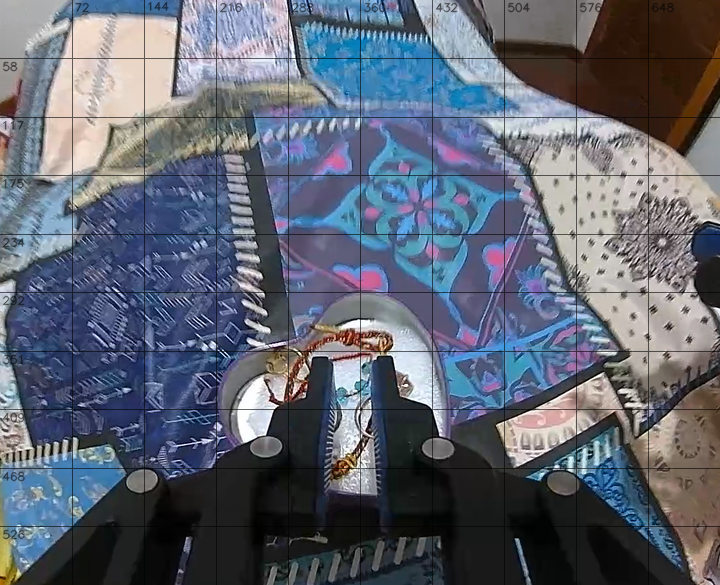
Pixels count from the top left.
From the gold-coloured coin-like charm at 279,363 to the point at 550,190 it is twenty-five centimetres.
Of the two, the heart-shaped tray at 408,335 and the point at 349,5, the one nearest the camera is the heart-shaped tray at 408,335.
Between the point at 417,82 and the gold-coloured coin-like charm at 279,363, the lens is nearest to the gold-coloured coin-like charm at 279,363.
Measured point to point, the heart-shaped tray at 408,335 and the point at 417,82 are forty-three centimetres apart.
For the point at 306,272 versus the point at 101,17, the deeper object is the point at 101,17.
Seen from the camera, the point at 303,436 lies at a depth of nine centimetres.
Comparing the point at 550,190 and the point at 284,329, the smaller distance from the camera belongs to the point at 284,329.
